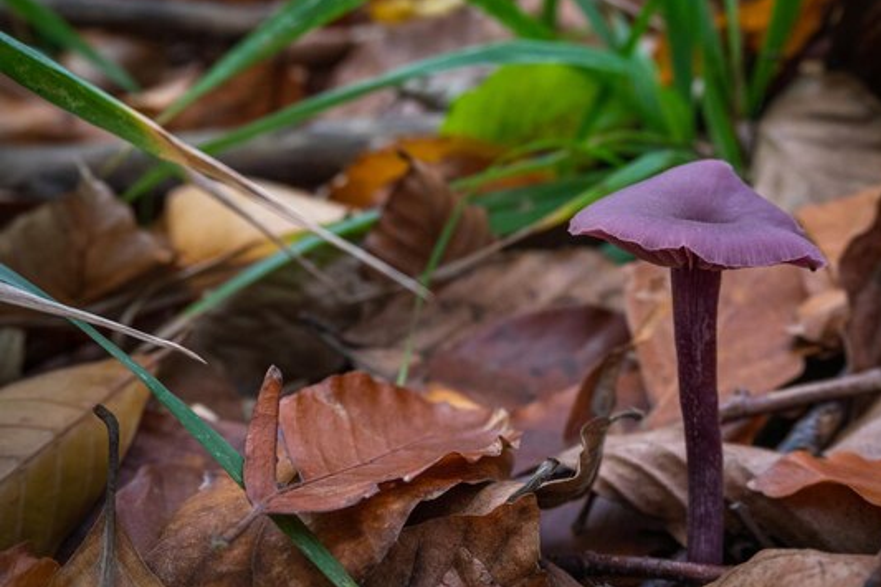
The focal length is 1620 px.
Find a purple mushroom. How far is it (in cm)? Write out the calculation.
Position in the image: (696, 260)
Edge pixels: (693, 164), (709, 561)
Size in the image = sqrt((709 - 693)**2 + (561 - 164)**2) = 397 px
Actual size ~ 6.5 cm
Depth = focal length * actual size / size in the image = 1620 * 6.5 / 397 = 26.5 cm
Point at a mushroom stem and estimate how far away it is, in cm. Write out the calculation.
Position in the image: (701, 407)
Edge pixels: (695, 262), (708, 563)
Size in the image = sqrt((708 - 695)**2 + (563 - 262)**2) = 301 px
Actual size ~ 5.1 cm
Depth = focal length * actual size / size in the image = 1620 * 5.1 / 301 = 27.4 cm
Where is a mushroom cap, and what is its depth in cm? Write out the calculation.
Position in the image: (698, 220)
Edge pixels: (582, 210), (820, 253)
Size in the image = sqrt((820 - 582)**2 + (253 - 210)**2) = 242 px
Actual size ~ 3.8 cm
Depth = focal length * actual size / size in the image = 1620 * 3.8 / 242 = 25.4 cm
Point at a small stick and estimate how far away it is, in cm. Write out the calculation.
Position in the image: (637, 567)
Edge pixels: (551, 559), (728, 569)
Size in the image = sqrt((728 - 551)**2 + (569 - 559)**2) = 177 px
Actual size ~ 3.1 cm
Depth = focal length * actual size / size in the image = 1620 * 3.1 / 177 = 28.4 cm
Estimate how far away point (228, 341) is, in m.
0.386
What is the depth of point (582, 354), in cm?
36.4
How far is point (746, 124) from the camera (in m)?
0.448
